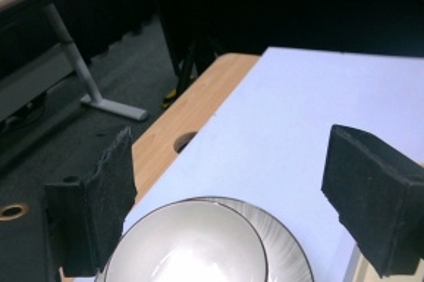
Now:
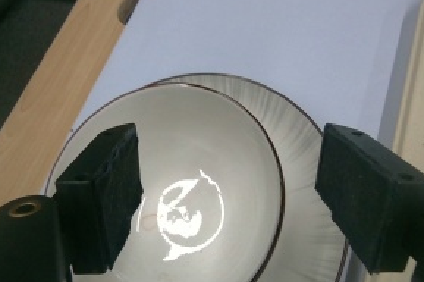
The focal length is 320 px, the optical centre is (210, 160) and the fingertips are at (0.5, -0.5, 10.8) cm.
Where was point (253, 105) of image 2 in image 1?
[259, 226]
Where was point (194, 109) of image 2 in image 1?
[218, 220]
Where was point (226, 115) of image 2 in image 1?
[238, 228]
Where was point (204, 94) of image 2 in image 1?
[224, 210]
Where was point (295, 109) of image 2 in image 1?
[287, 233]
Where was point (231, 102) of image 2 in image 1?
[242, 218]
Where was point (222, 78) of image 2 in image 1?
[240, 204]
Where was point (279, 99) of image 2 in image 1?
[277, 224]
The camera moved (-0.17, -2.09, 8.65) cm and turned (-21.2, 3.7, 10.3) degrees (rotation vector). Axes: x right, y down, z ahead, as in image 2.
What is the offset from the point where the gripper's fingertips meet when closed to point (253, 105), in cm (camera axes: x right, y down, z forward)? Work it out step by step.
Match in image 1: (259, 226)
Lens distortion: small
Without the rotation = (259, 226) rotated by (21.2, -3.7, -10.3) degrees = (238, 99)
Disparity in x = 238 - 253 = -15 px
Pixels from centre = 238 - 210 = 28 px
Depth = (focal length × move right - pixels from centre × move ahead) / disparity = (320 × (-0.17) - 28 × 8.65) / (-15) = (-54.4 - 242.2) / (-15) = -296.6 / (-15) = 19.8 cm
Right of the camera = (x - centre x) × depth / focal length = (253 - 210) × 19.8 / 320 = 2.7 cm
Down from the camera = (y - centre y) × depth / focal length = (105 - 160) × 19.8 / 320 = -3.4 cm
From the fingertips = (right, down, depth) - fingertips = (2.7, -3.4, 19.8) - (0.5, -0.5, 10.8) = (2.2, -2.9, 9.0) cm
If I closed now, would that point be between the fingertips? no
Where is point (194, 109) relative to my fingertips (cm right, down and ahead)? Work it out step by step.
Match in image 1: (218, 220)
Lens distortion: small
Without the rotation = (218, 220) rotated by (21.2, -3.7, -10.3) degrees = (197, 100)
Disparity in y = 100 - 109 = -9 px, too small to triangulate
Depth by eye ≈ 17.0 cm
Right of the camera = (x - centre x) × depth / focal length = (194 - 210) × 17.0 / 320 = -0.8 cm
Down from the camera = (y - centre y) × depth / focal length = (109 - 160) × 17.0 / 320 = -2.7 cm
From the fingertips = (right, down, depth) - fingertips = (-0.8, -2.7, 17.0) - (0.5, -0.5, 10.8) = (-1.3, -2.2, 6.2) cm
If I closed now, would that point be between the fingertips? no
